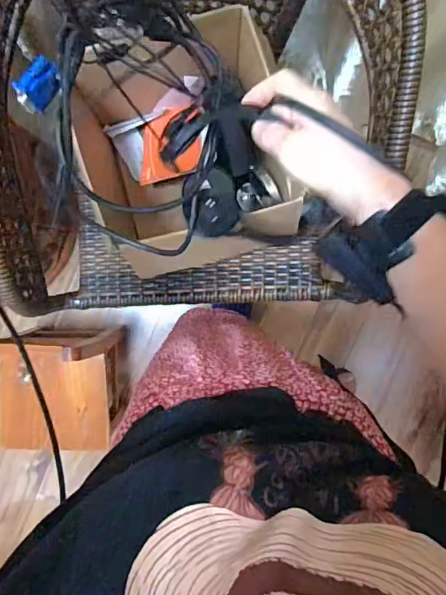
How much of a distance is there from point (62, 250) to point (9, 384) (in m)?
0.359

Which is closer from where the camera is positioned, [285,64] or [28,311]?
[28,311]

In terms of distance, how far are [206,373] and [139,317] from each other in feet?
2.583

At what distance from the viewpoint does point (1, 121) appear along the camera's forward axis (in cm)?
66.6

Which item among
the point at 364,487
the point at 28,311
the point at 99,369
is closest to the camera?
the point at 364,487

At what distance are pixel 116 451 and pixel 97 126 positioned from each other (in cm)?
55.0

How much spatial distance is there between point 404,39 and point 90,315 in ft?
3.136

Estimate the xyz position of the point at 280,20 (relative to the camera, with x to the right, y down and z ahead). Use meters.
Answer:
(0.085, -0.412, 0.724)

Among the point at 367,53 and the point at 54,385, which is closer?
the point at 367,53

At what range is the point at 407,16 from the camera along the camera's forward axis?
0.548 m

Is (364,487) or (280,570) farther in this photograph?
(364,487)

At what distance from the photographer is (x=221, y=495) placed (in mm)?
252

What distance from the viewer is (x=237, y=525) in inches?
9.69

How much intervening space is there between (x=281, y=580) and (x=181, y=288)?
25.35 inches

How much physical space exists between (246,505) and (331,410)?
18.8 cm

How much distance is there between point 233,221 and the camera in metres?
0.497

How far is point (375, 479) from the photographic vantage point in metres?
0.294

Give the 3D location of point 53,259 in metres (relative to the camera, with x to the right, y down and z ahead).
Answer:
(-0.424, -0.093, 1.186)

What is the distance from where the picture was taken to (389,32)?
1.911 feet

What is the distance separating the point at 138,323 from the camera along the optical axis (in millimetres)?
1247

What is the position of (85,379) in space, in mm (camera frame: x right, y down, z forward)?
(-299, 178, 1038)

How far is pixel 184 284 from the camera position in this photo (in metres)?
0.848

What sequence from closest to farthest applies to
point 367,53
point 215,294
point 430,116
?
point 367,53, point 215,294, point 430,116
